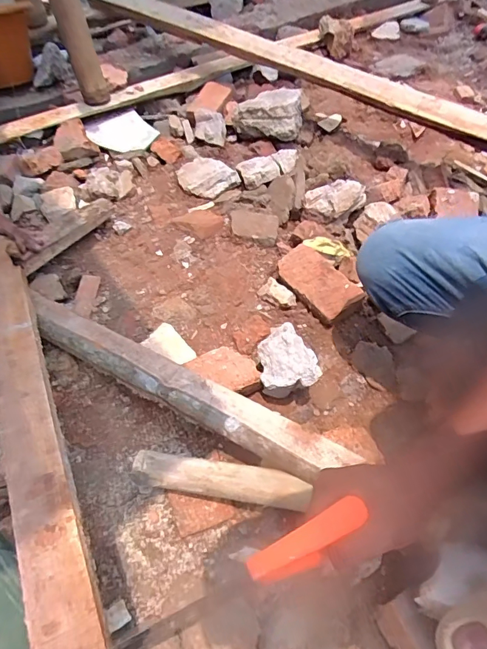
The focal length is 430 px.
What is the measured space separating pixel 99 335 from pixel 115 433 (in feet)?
0.51

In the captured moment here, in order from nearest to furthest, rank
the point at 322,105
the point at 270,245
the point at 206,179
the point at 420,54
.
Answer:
the point at 270,245 → the point at 206,179 → the point at 322,105 → the point at 420,54

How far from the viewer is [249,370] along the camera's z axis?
67.9 centimetres

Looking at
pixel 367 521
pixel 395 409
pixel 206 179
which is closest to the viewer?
pixel 367 521

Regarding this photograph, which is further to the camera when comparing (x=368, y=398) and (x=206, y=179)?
(x=206, y=179)

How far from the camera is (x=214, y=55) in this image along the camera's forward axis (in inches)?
46.87

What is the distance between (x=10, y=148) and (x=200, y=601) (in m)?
1.00

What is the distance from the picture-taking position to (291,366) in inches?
25.00

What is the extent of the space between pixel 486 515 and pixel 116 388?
54.7 centimetres

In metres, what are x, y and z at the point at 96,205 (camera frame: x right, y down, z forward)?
(-0.277, -0.225, 0.809)

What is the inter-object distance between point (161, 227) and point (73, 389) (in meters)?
0.36

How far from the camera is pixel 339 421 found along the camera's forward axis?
2.194 ft

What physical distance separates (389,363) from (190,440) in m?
0.35

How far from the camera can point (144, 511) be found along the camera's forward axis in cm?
60.7

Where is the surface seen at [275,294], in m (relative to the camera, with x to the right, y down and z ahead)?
(0.058, -0.054, 0.775)

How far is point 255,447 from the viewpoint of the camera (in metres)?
0.57

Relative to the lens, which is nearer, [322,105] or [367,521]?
[367,521]

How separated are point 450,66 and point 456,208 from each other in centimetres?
60.9

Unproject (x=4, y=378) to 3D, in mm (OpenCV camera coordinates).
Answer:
(-302, 68, 544)

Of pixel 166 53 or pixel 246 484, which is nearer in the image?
pixel 246 484

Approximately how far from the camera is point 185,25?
1.08 meters

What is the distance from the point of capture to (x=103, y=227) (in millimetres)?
841

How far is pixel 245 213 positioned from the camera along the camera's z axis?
89.8 cm
